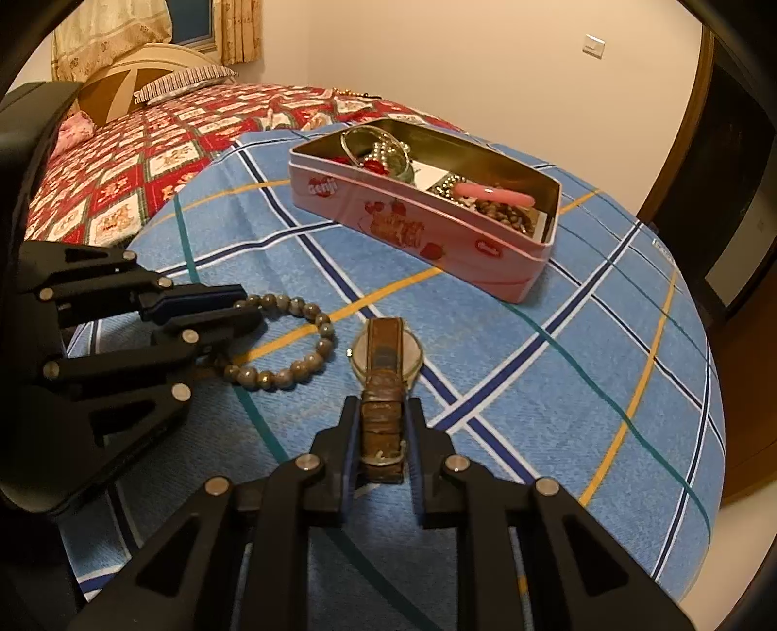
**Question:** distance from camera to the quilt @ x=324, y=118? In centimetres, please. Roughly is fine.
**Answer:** I'd estimate 37 cm.

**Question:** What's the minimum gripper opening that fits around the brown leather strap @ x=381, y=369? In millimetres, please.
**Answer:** Somewhere near 16 mm.

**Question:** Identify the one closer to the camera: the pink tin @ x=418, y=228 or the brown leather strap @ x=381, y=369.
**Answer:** The brown leather strap is nearer.

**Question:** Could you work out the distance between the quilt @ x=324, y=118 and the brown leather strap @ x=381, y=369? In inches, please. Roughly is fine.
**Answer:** It's about 17 in.

